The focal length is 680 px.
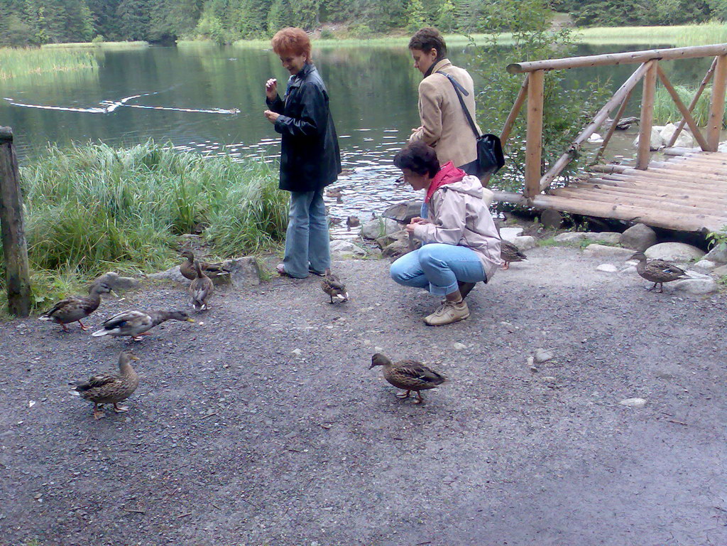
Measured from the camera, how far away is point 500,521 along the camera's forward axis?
9.63 feet

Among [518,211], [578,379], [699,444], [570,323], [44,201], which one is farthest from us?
[518,211]

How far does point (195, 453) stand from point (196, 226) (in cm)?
508

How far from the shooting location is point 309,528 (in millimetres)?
2949

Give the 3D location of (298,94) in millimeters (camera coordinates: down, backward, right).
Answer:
(-1423, -5387, -518)

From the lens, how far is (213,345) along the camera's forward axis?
4703mm

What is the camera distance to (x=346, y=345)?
4.67 m

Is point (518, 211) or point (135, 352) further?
point (518, 211)

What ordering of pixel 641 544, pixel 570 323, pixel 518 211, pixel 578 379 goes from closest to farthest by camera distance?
1. pixel 641 544
2. pixel 578 379
3. pixel 570 323
4. pixel 518 211

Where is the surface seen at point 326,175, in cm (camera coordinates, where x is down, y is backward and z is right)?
(-81, -564, -31)

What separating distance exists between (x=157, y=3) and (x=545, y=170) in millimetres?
80752

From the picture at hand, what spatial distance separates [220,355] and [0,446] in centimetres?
142

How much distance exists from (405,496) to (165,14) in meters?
85.2

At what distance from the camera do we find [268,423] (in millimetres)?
3732

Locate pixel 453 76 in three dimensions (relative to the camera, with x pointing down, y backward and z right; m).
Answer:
(-1.53, -5.25, 0.70)

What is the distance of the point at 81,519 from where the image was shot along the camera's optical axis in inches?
118

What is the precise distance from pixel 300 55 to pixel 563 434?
351 cm

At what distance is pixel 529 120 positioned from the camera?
7797mm

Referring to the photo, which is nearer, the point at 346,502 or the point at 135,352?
the point at 346,502

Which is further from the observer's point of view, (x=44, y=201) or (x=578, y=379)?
(x=44, y=201)

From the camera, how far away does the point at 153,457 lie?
344 centimetres

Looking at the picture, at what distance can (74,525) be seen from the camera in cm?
297

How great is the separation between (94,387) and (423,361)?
6.47 feet
